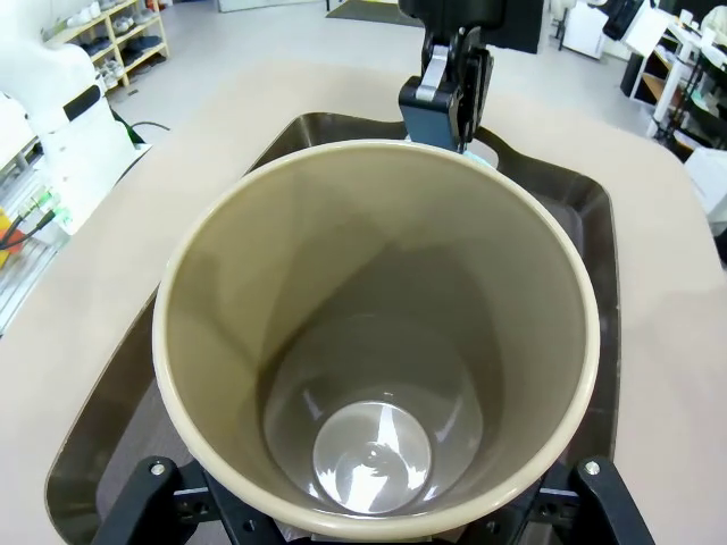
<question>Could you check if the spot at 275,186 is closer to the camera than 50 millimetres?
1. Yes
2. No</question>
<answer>2.</answer>
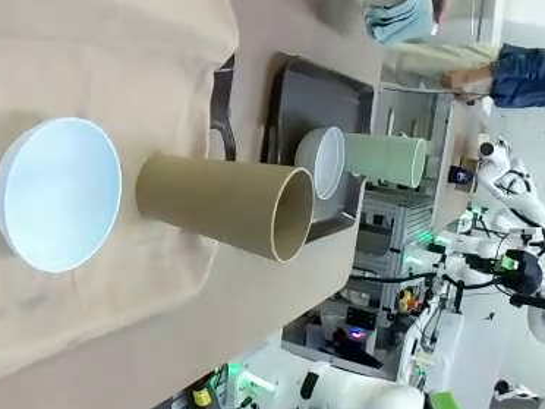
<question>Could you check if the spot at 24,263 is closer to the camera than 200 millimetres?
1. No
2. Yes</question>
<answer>1.</answer>
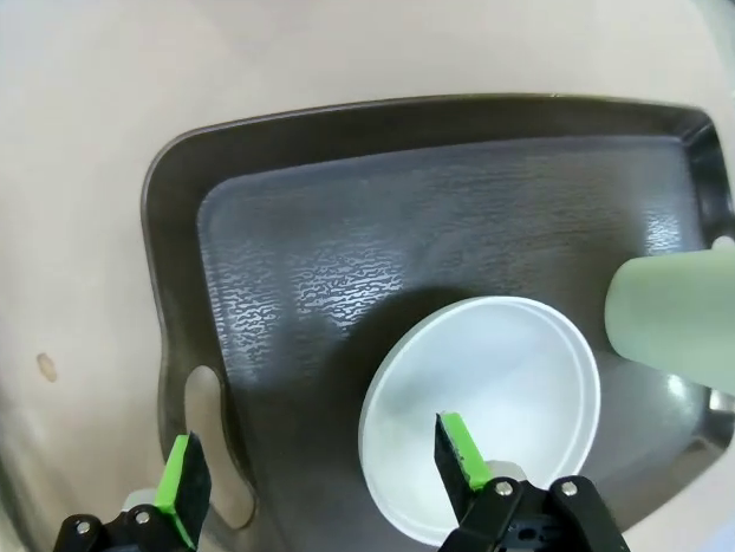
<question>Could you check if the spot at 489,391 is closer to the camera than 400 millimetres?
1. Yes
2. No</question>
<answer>1.</answer>
